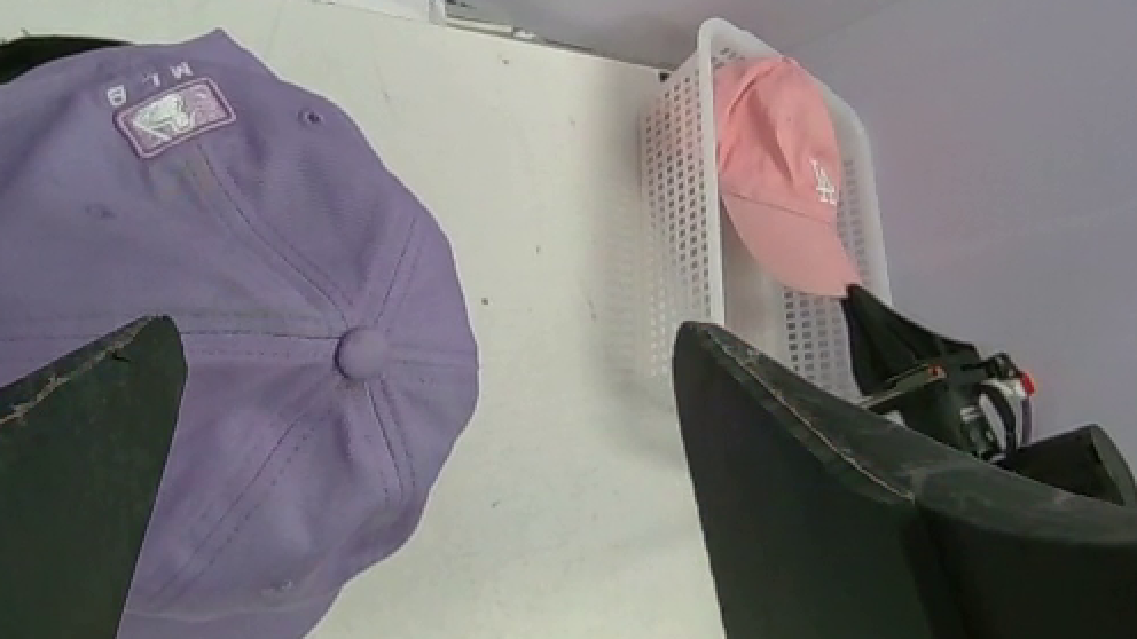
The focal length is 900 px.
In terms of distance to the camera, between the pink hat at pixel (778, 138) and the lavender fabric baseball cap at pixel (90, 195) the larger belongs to the pink hat.
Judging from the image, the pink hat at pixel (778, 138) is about 20.2 cm long.
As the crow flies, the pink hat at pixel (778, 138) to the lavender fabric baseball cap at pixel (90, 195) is 63.8 cm.
